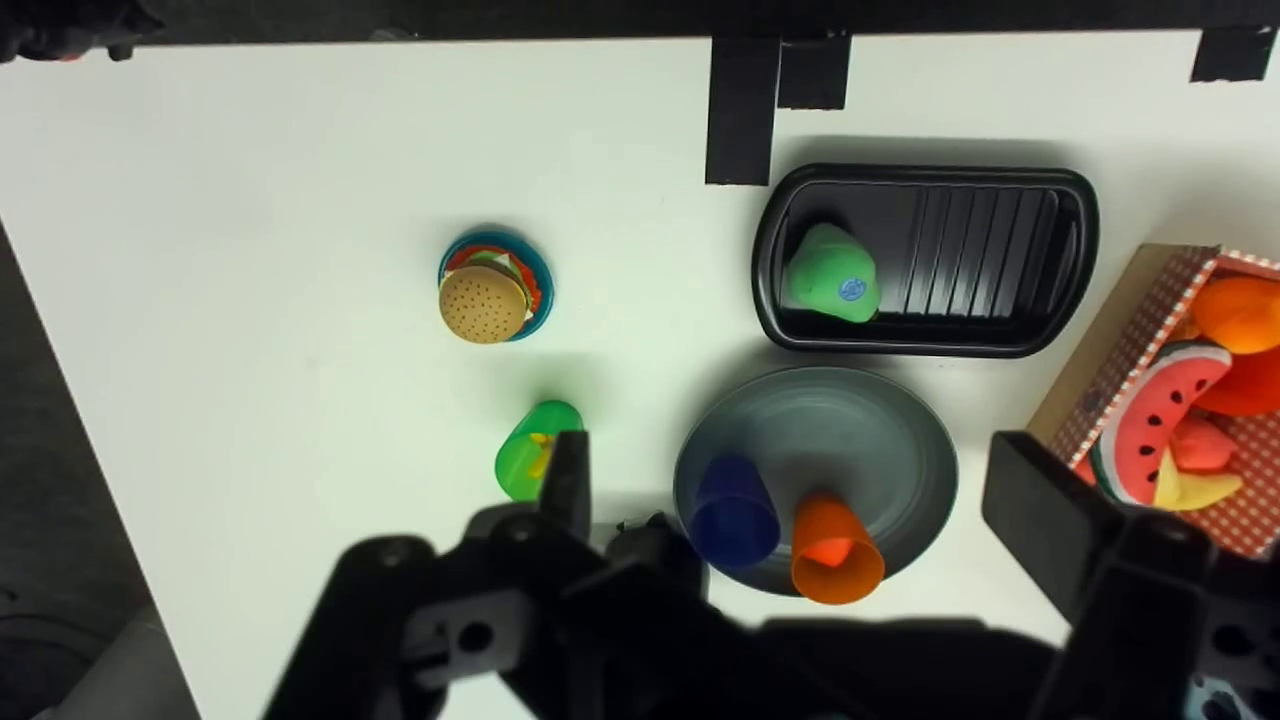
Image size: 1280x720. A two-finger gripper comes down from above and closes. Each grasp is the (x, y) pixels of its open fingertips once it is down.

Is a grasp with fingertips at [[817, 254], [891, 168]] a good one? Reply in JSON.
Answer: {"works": false, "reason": "finger_hits_object"}

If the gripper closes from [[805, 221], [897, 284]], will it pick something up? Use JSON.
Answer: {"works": false, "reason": "slips"}

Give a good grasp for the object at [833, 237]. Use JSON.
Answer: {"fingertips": [[811, 314], [869, 229]]}

